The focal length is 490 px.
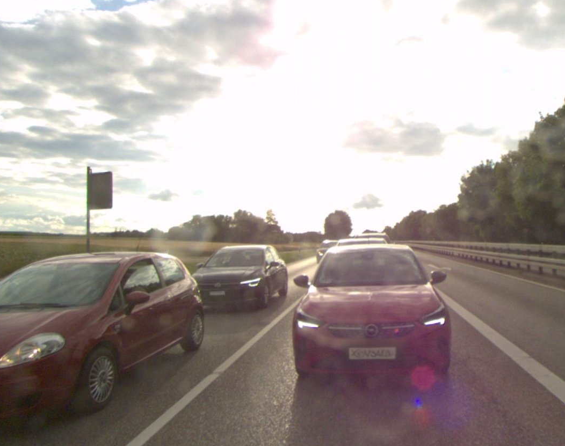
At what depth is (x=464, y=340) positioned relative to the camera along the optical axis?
7.31 metres

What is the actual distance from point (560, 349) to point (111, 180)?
11.8m

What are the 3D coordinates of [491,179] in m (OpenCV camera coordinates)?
(28.58, -5.85, 62.74)

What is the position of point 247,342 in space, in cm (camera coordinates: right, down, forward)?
(-51, 200, 829)

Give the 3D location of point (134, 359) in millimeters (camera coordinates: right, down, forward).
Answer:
(-1525, 1482, 5541)

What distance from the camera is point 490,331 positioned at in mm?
7728

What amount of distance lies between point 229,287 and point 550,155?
3936 centimetres

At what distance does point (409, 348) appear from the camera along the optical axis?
445 centimetres

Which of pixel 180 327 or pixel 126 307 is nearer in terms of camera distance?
pixel 126 307

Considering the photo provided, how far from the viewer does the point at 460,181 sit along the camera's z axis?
71440 millimetres

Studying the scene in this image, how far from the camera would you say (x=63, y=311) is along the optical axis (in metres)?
6.30

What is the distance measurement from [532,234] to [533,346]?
50833mm

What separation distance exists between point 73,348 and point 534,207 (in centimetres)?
4533

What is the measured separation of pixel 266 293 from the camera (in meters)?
11.4

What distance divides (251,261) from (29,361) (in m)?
8.40

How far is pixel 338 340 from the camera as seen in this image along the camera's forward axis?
15.3ft

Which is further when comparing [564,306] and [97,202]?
[97,202]

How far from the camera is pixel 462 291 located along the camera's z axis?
13475mm

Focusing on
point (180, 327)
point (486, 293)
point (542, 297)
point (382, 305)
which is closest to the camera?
point (382, 305)

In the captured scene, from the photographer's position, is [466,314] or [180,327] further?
[466,314]

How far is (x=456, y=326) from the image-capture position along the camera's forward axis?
841 centimetres

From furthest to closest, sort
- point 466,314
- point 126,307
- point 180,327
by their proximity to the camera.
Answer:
point 466,314, point 180,327, point 126,307

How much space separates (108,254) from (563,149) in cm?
3434
